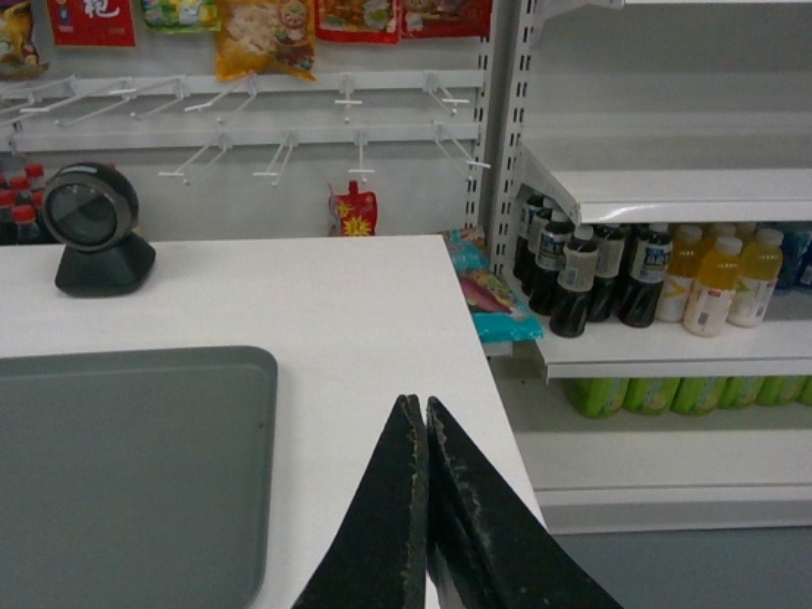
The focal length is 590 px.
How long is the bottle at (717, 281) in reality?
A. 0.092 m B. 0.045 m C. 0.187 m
C
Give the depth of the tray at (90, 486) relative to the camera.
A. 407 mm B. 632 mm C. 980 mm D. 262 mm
A
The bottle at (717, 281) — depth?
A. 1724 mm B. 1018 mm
B
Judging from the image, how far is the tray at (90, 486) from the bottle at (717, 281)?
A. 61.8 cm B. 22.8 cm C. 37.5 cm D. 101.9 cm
D
